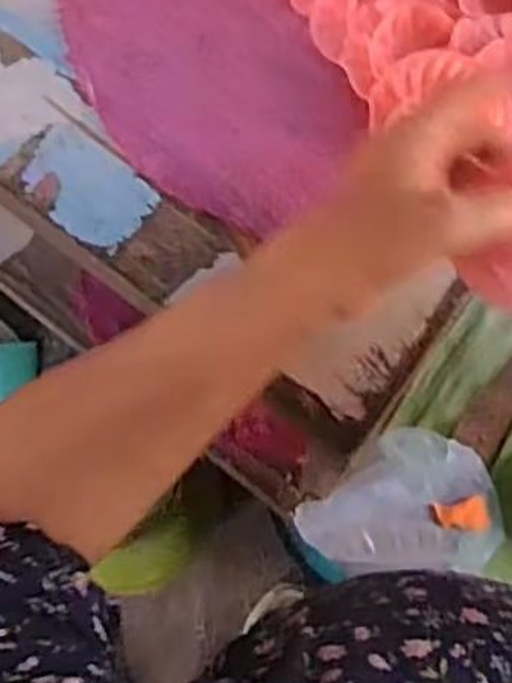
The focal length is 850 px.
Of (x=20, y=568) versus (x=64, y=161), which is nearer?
(x=20, y=568)

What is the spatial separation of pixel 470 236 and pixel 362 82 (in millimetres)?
146

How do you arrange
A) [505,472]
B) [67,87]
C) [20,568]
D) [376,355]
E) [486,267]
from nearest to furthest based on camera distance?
[20,568] < [486,267] < [376,355] < [67,87] < [505,472]

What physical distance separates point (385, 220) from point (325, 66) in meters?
0.17

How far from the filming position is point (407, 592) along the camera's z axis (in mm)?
359

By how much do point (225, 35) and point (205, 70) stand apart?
25 millimetres

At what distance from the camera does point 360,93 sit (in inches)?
17.13

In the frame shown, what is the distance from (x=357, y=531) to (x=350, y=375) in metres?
0.24

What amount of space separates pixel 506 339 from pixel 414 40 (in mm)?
286

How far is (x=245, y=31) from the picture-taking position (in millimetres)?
458

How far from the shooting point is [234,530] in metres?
1.36

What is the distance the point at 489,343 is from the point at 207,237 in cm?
30.8

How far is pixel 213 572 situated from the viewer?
4.477 ft

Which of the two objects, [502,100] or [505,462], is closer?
[502,100]

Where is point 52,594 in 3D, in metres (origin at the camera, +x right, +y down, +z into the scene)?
(-0.073, 0.090, 0.319)

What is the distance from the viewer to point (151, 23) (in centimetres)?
46.4

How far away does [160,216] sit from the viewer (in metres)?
0.43

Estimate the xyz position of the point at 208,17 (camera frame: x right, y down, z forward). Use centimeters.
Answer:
(-2.7, -18.2, 46.3)

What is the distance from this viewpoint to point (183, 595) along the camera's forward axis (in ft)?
4.44

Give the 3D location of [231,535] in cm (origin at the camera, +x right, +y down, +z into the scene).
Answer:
(-3.7, 29.6, 136.0)

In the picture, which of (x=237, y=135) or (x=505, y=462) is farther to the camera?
(x=505, y=462)

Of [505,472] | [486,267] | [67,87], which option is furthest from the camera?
[505,472]

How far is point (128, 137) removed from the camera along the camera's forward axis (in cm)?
44.7
